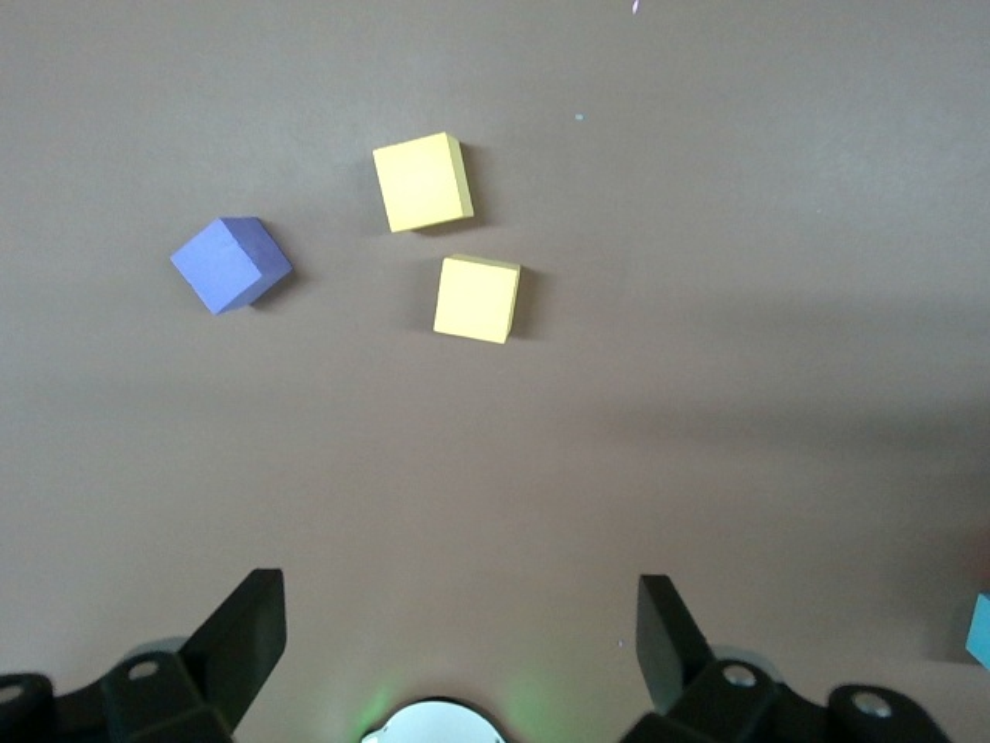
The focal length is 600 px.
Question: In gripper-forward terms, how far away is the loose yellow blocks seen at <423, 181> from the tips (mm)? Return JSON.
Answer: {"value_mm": 317}

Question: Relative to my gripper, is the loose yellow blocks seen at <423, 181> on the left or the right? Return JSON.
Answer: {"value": "left"}

